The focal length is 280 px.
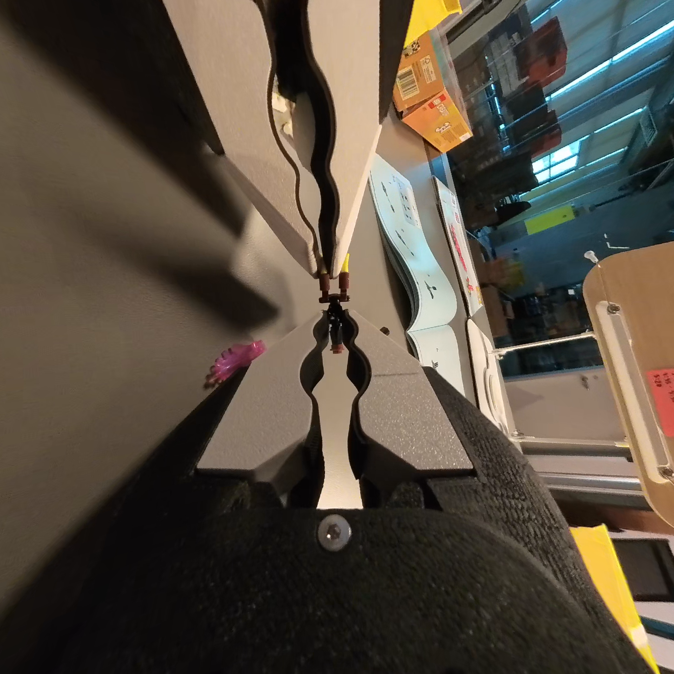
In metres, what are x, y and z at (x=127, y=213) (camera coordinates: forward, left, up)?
(0.101, 0.075, 0.044)

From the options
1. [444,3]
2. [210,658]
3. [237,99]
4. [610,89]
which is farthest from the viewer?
[610,89]

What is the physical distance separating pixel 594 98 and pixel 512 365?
13.867ft

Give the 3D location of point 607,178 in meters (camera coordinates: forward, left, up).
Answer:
(4.500, -4.304, 2.517)

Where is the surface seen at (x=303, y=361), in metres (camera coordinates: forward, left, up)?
(0.097, 0.012, -0.008)

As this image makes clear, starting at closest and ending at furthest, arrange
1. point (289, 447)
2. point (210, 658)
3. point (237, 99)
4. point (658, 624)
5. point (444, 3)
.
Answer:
point (210, 658) < point (289, 447) < point (237, 99) < point (444, 3) < point (658, 624)

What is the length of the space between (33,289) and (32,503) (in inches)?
2.20

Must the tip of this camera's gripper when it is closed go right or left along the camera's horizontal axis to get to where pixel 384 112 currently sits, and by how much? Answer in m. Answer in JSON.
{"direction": "right", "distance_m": 0.018}

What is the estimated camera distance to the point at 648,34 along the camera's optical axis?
3.440 m

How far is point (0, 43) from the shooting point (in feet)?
0.276

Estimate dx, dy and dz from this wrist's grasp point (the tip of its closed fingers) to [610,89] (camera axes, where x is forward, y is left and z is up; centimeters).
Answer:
(396.4, -398.4, 358.7)

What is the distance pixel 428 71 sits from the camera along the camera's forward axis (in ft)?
1.143

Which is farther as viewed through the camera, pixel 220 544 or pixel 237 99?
pixel 237 99

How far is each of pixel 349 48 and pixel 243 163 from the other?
0.163ft

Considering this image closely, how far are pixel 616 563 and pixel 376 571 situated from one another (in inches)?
18.77

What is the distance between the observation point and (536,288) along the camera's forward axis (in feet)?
13.979

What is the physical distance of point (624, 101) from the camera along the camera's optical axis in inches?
165.22

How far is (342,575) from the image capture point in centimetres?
4.5

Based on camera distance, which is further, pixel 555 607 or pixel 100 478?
pixel 100 478

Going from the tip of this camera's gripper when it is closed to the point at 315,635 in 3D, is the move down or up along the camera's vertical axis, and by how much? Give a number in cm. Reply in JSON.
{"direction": "down", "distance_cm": 5.5}

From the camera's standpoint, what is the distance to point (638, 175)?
4.244 m

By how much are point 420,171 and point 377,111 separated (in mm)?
378

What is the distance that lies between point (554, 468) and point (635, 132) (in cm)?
520.3

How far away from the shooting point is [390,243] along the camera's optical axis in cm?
26.0

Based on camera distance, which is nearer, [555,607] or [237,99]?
[555,607]

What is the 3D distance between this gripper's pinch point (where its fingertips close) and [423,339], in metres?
0.150

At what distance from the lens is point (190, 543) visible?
0.049 m
